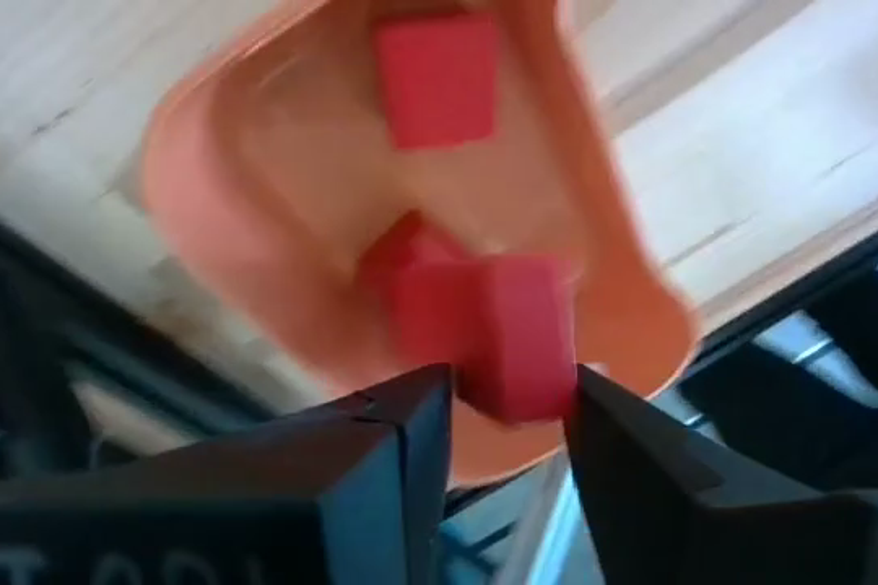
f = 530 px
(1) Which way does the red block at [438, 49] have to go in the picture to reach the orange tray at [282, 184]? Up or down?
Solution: down
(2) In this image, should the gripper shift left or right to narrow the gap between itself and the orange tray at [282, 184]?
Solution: left
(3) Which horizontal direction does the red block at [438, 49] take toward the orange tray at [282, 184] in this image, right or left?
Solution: left
